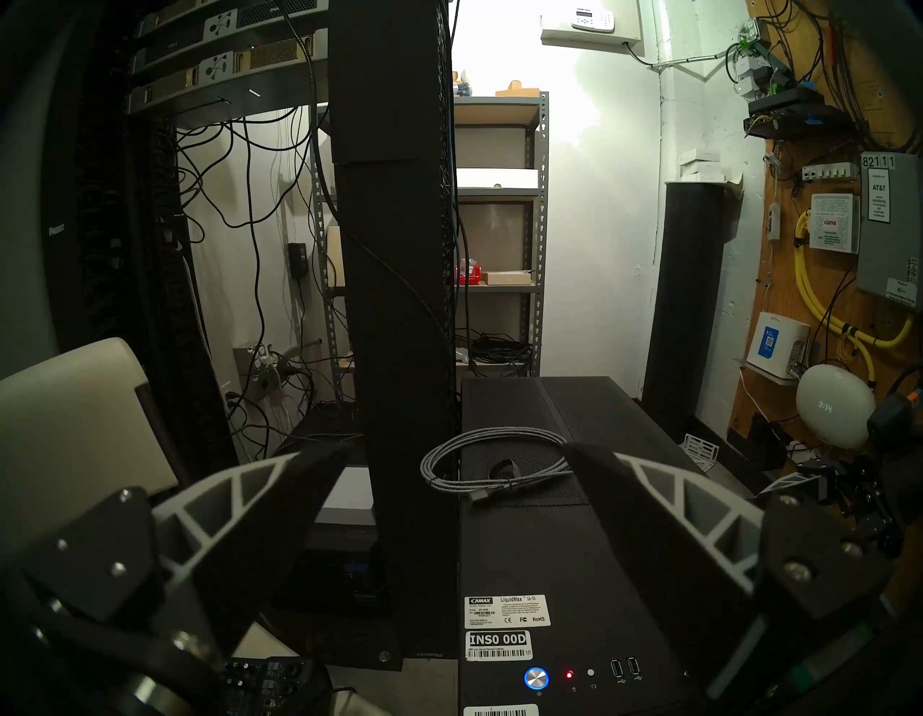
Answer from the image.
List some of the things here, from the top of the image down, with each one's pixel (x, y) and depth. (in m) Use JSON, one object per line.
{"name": "tall black column", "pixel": [390, 106], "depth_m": 0.403}
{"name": "gray metal shelf", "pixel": [531, 114], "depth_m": 1.351}
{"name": "white cardboard box", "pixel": [698, 153], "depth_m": 1.314}
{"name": "white cardboard box", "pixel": [697, 166], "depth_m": 1.328}
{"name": "white cardboard box", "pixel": [714, 174], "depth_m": 1.276}
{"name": "white cardboard box", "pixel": [469, 177], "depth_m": 1.372}
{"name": "tall black column", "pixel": [692, 245], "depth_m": 1.409}

